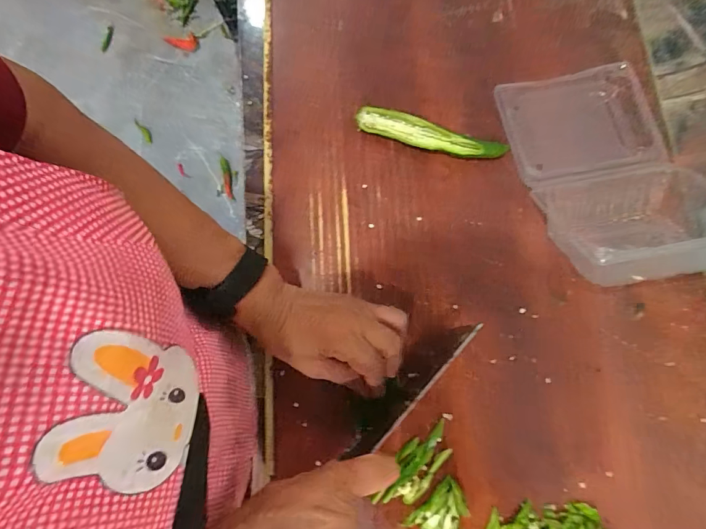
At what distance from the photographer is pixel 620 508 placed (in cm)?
31.7

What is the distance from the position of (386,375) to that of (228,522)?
5.82 inches

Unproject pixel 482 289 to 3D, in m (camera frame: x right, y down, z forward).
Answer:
(0.121, 0.023, 0.367)

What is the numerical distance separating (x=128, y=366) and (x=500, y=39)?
0.46 meters

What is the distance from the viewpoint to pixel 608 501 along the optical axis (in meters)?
0.32

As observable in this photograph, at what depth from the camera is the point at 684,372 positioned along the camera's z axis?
0.34 m

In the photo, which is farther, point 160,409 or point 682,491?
point 682,491

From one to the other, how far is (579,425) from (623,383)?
54mm

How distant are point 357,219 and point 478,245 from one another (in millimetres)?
119

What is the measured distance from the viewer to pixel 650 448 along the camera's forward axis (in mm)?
329

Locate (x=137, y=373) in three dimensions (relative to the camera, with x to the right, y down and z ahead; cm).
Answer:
(-9.1, 4.6, 16.7)

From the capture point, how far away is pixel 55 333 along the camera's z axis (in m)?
0.15

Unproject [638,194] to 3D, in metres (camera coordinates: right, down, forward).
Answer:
(0.264, -0.065, 0.365)

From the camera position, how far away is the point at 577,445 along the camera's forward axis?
1.094 feet

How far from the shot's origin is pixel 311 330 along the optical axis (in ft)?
0.98

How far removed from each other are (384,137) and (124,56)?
1339 millimetres

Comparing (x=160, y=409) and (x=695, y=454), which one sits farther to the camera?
(x=695, y=454)

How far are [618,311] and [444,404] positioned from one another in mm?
179

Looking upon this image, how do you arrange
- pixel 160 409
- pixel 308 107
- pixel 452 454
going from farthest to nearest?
pixel 308 107 → pixel 452 454 → pixel 160 409

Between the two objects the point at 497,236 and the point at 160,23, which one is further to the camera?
the point at 160,23

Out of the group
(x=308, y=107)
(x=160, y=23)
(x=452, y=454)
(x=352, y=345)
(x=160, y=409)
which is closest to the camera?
(x=160, y=409)

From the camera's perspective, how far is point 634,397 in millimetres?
340

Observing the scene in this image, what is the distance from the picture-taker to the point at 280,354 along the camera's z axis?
31.4 centimetres
